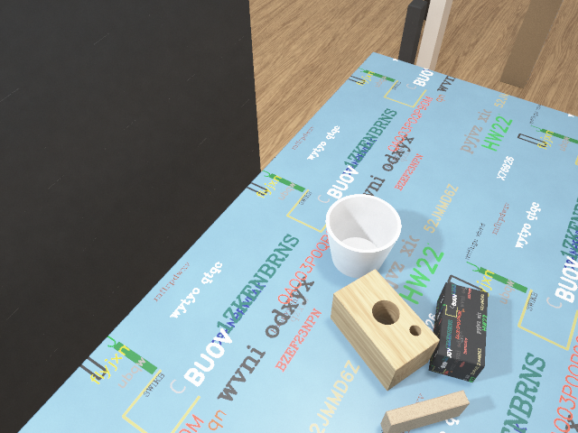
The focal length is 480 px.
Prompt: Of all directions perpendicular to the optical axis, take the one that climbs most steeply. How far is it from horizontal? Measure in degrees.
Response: 40

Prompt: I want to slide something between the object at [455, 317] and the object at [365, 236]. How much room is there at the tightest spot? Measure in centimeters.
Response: 6.4

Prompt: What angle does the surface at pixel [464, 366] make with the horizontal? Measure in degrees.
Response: 89

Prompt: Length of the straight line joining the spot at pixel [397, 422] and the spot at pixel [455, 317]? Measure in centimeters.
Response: 11.8

